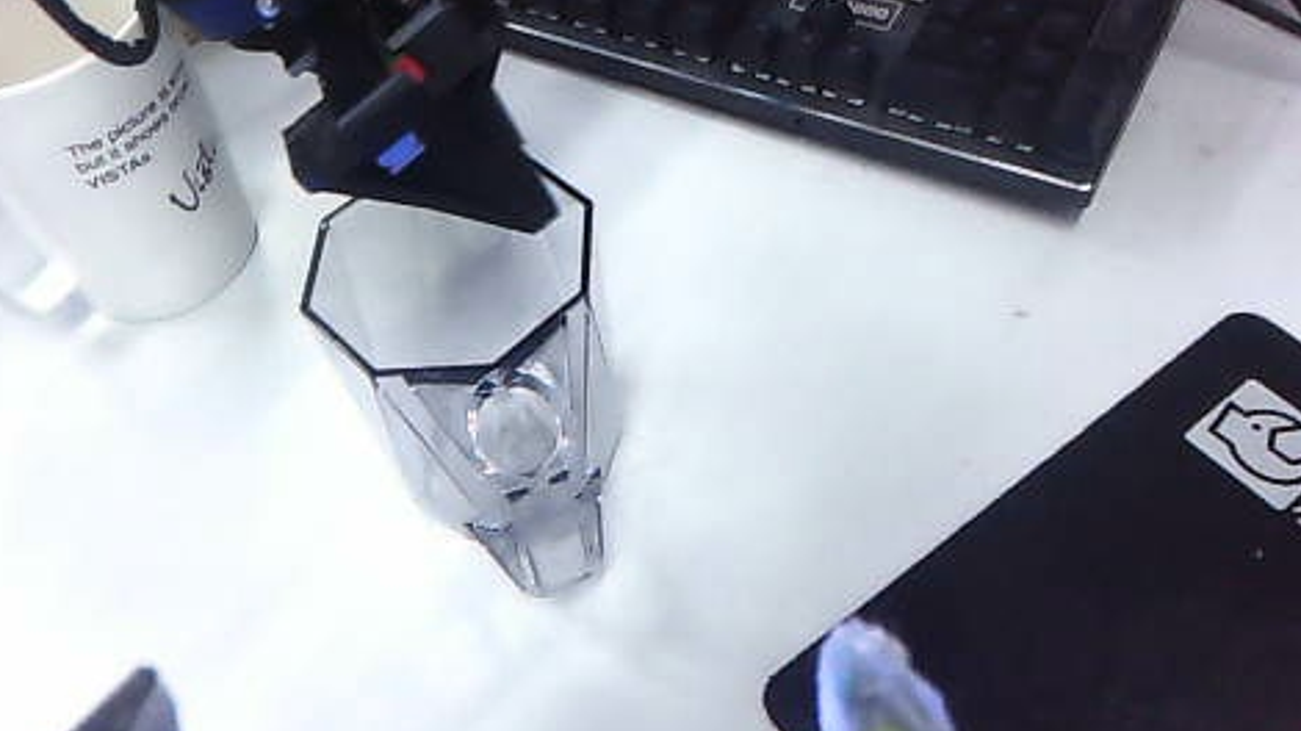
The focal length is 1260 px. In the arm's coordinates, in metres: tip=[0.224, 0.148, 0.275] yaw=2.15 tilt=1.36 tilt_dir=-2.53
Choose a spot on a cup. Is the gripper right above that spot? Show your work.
Cup: at (98, 159)
Going straight down, the gripper lands: below the image
Offset right in the image ~ -0.185 m
Offset up in the image ~ 0.250 m
Image right, in the arm's axes = (cos(yaw), sin(yaw)) = (cos(2.15), sin(2.15)) = (-0.547, 0.837)
Image up, in the arm's axes = (-sin(yaw), cos(yaw)) = (-0.837, -0.547)
Move = offset right * image right + offset up * image up = -0.185 * (-0.547, 0.837) + 0.250 * (-0.837, -0.547) = (-0.108, -0.292) m
Target = tip + move = (0.224, 0.148) + (-0.108, -0.292) = (0.116, -0.144) m
Length of the move = sqrt((-0.108)**2 + (-0.292)**2) = 0.311 m
Lined up (within 0.02 m)? 0.311 >= 0.02, so no
